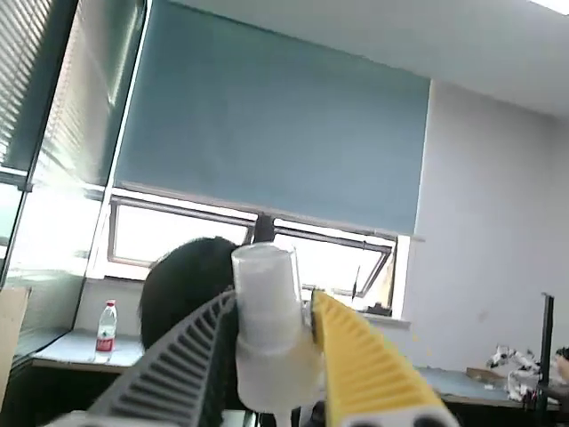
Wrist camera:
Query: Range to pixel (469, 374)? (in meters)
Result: Approx. 2.03m
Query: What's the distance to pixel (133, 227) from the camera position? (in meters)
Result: Approx. 1.95m
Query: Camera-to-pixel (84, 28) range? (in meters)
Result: Approx. 1.26m
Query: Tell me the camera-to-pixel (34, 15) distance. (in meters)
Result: Approx. 0.98m
